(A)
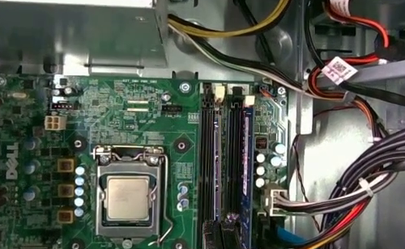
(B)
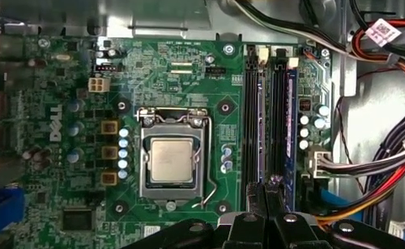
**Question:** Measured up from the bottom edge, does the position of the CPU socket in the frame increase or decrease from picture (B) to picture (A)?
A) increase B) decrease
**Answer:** B

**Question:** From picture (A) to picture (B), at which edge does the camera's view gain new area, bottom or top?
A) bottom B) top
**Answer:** A

